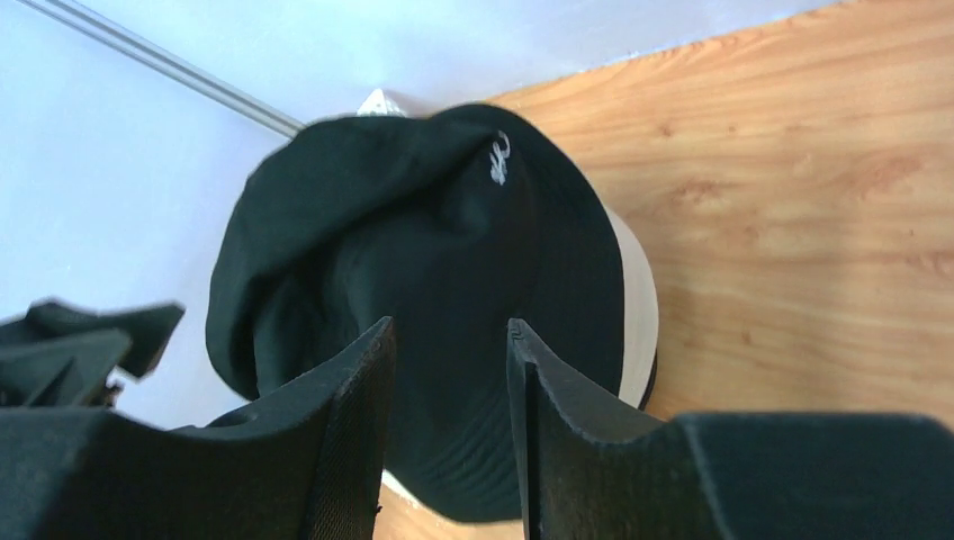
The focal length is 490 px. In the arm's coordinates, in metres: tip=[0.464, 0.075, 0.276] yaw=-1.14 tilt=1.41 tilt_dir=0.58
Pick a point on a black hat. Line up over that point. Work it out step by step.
Black hat: pixel (429, 222)
Where the gripper would land: (732, 432)
Offset right in the picture ≈ -0.037 m
Offset up in the picture ≈ 0.065 m
Picture right, in the arm's axes = (cos(yaw), sin(yaw)) = (cos(-1.14), sin(-1.14)) = (0.418, -0.909)
Picture up, in the arm's axes = (-sin(yaw), cos(yaw)) = (0.909, 0.418)
Move = offset right × picture right + offset up × picture up = -0.037 × (0.418, -0.909) + 0.065 × (0.909, 0.418) = (0.044, 0.061) m
Goal = tip + move = (0.464, 0.075) + (0.044, 0.061) = (0.508, 0.136) m
Distance to move = √(0.044² + 0.061²) = 0.075 m
Already lined up (within 0.02 m)? 0.075 ≥ 0.02, so no
